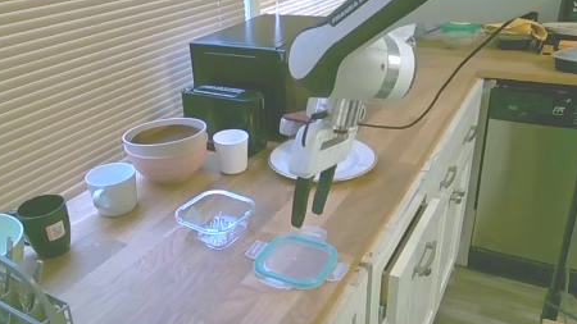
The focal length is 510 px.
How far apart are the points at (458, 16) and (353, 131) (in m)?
0.38
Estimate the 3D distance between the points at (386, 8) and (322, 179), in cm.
39.9
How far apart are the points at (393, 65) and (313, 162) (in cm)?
18.1
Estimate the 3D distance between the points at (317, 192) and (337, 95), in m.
0.26
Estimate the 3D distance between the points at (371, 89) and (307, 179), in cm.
18.4
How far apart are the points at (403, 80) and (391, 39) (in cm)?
6.1
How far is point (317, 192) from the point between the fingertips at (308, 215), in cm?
5.1
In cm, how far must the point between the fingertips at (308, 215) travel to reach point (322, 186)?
6.1
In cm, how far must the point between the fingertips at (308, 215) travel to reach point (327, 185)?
6.5
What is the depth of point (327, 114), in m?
0.78
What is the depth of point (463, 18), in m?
0.53
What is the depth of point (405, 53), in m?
0.69
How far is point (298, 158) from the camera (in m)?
0.75
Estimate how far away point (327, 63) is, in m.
0.63
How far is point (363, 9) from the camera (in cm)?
57.3
